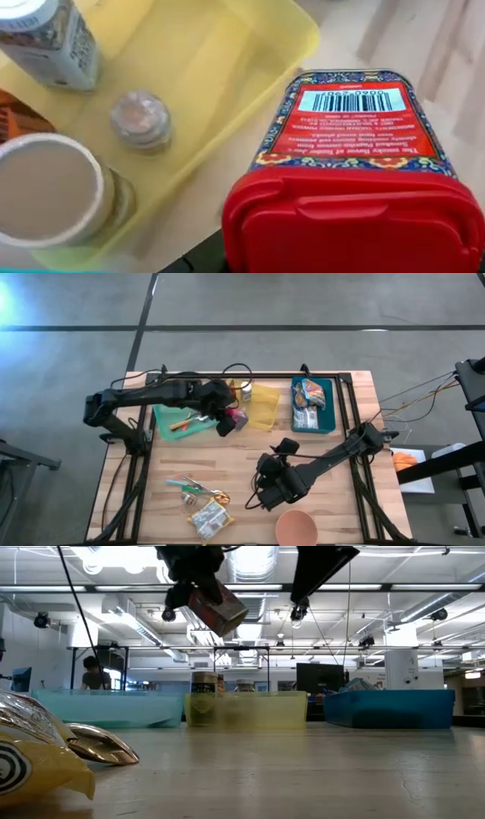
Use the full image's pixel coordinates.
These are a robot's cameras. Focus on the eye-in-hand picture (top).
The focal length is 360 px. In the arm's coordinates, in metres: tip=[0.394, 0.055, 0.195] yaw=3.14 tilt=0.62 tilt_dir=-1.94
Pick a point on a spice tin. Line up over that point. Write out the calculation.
Spice tin: pixel (354, 149)
Going straight down, the gripper lands at: (329, 225)
Error right in the image ≈ -0.008 m (measured in the arm's xy plane; from this camera angle, the point appears right of the landing spot)
Error up in the image ≈ 0.012 m
Image right, in the arm's axes = (cos(yaw), sin(yaw)) = (cos(3.14), sin(3.14)) = (-1.000, 0.002)
Image up, in the arm's axes = (-sin(yaw), cos(yaw)) = (-0.002, -1.000)
Move = error right · image right + error up · image up = -0.008 · (-1.000, 0.002) + 0.012 · (-0.002, -1.000) = (0.008, -0.012) m
Goal = tip + move = (0.394, 0.055) + (0.008, -0.012) = (0.402, 0.043) m
Length of the move = √(0.008² + (-0.012)²) = 0.014 m
Lined up before moving (within 0.02 m)? 0.014 < 0.02, so yes
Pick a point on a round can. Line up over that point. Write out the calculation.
Round can: pixel (43, 194)
Going straight down, the gripper lands at: (329, 225)
Error right in the image ≈ -0.118 m
Error up in the image ≈ 0.019 m
Image right, in the arm's axes = (cos(yaw), sin(yaw)) = (cos(3.14), sin(3.14)) = (-1.000, 0.002)
Image up, in the arm's axes = (-sin(yaw), cos(yaw)) = (-0.002, -1.000)
Move = error right · image right + error up · image up = -0.118 · (-1.000, 0.002) + 0.019 · (-0.002, -1.000) = (0.118, -0.019) m
Goal = tip + move = (0.394, 0.055) + (0.118, -0.019) = (0.512, 0.036) m
Length of the move = √(0.118² + (-0.019)²) = 0.120 m
Lined up before moving (within 0.02 m)? 0.120 ≥ 0.02, so no
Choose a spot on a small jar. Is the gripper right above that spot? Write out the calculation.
Small jar: pixel (141, 122)
Going straight down, the gripper lands at: (329, 225)
Error right in the image ≈ -0.084 m
Error up in the image ≈ 0.077 m
Image right, in the arm's axes = (cos(yaw), sin(yaw)) = (cos(3.14), sin(3.14)) = (-1.000, 0.002)
Image up, in the arm's axes = (-sin(yaw), cos(yaw)) = (-0.002, -1.000)
Move = error right · image right + error up · image up = -0.084 · (-1.000, 0.002) + 0.077 · (-0.002, -1.000) = (0.084, -0.077) m
Goal = tip + move = (0.394, 0.055) + (0.084, -0.077) = (0.478, -0.022) m
Length of the move = √(0.084² + (-0.077)²) = 0.114 m
Lined up (within 0.02 m)? 0.114 ≥ 0.02, so no
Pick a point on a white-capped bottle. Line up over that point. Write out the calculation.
White-capped bottle: pixel (36, 22)
Going straight down, the gripper lands at: (329, 225)
Error right in the image ≈ -0.138 m
Error up in the image ≈ 0.119 m
Image right, in the arm's axes = (cos(yaw), sin(yaw)) = (cos(3.14), sin(3.14)) = (-1.000, 0.002)
Image up, in the arm's axes = (-sin(yaw), cos(yaw)) = (-0.002, -1.000)
Move = error right · image right + error up · image up = -0.138 · (-1.000, 0.002) + 0.119 · (-0.002, -1.000) = (0.138, -0.119) m
Goal = tip + move = (0.394, 0.055) + (0.138, -0.119) = (0.532, -0.064) m
Length of the move = √(0.138² + (-0.119)²) = 0.182 m
Lined up before moving (within 0.02 m)? 0.182 ≥ 0.02, so no
